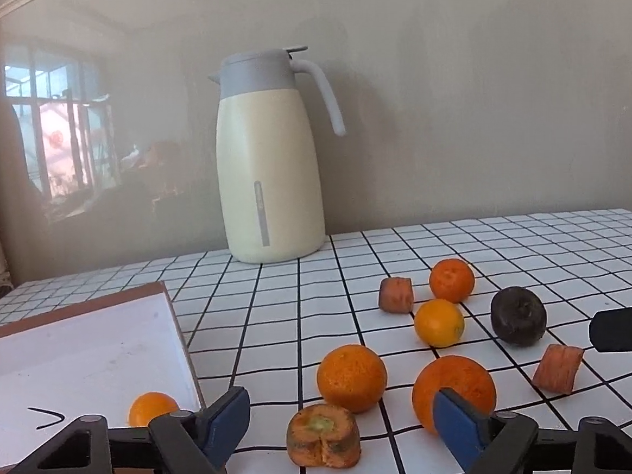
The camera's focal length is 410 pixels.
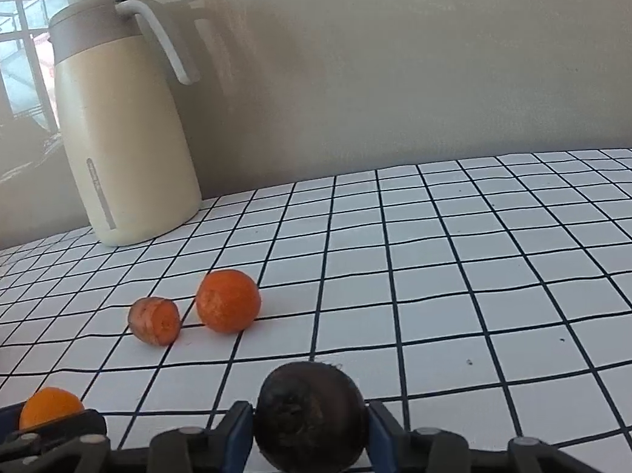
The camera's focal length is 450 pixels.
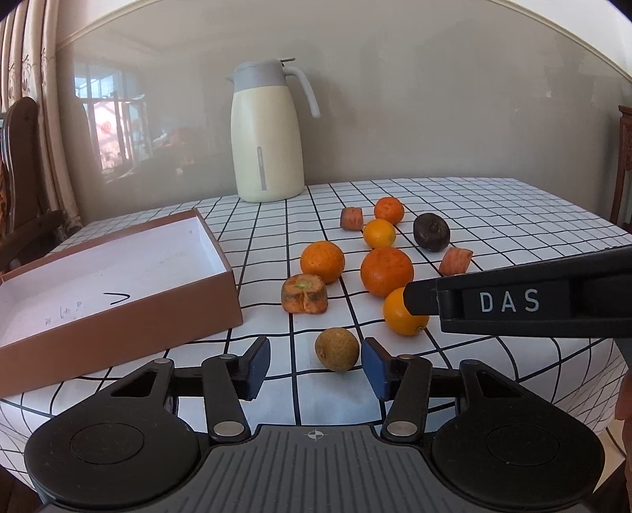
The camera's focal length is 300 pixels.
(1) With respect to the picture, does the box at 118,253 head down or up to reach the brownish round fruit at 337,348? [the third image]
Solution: down
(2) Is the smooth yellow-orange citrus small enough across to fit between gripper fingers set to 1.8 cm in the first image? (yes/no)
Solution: no
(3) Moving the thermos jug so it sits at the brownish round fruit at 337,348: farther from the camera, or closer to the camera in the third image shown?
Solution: closer
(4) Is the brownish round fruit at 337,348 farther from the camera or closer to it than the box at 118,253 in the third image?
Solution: closer
